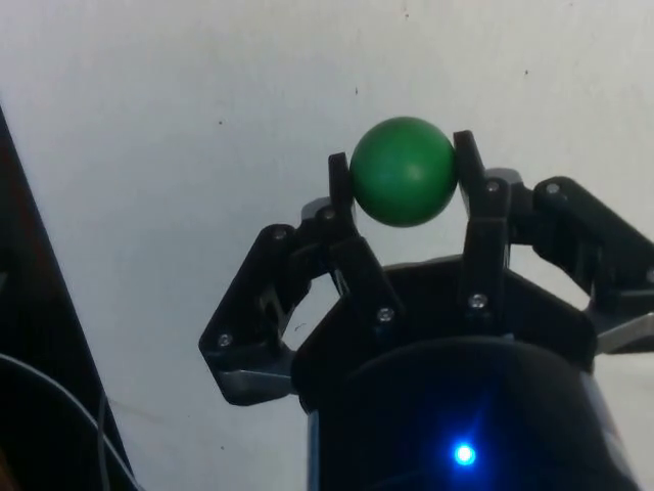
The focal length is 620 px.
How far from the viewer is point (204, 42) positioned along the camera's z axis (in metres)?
0.475

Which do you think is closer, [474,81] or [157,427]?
[474,81]

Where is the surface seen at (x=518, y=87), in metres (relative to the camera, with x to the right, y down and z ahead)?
(0.143, -0.127, 0.472)

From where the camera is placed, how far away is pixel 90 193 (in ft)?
1.838

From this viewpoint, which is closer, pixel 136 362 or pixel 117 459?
pixel 136 362

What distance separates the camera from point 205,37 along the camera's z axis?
473 millimetres

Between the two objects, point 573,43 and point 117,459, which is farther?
point 117,459

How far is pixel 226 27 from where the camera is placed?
0.467 metres

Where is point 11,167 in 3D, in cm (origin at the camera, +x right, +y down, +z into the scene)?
(-27.9, -7.9, 55.3)

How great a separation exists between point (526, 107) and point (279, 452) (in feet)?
1.556

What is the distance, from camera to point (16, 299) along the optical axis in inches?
25.41

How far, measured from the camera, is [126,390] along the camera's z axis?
0.700 m

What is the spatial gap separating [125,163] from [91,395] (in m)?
0.315

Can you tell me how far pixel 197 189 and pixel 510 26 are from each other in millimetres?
285

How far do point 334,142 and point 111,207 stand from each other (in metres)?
0.214

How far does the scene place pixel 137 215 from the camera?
22.35 inches

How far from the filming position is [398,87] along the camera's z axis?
0.480 m

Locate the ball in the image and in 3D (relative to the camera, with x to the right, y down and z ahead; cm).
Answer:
(404, 171), at (2.4, -2.7, 19.6)
